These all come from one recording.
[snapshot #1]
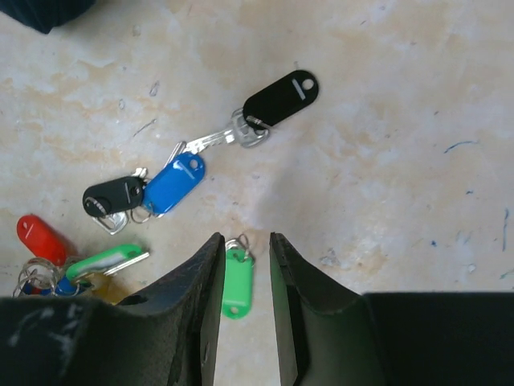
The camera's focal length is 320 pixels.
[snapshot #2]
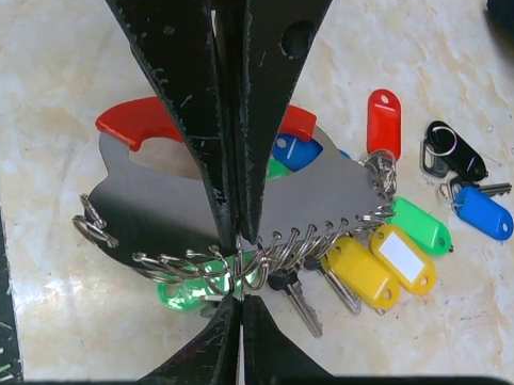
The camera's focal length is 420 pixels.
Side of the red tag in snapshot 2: right.
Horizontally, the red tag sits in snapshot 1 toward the left.
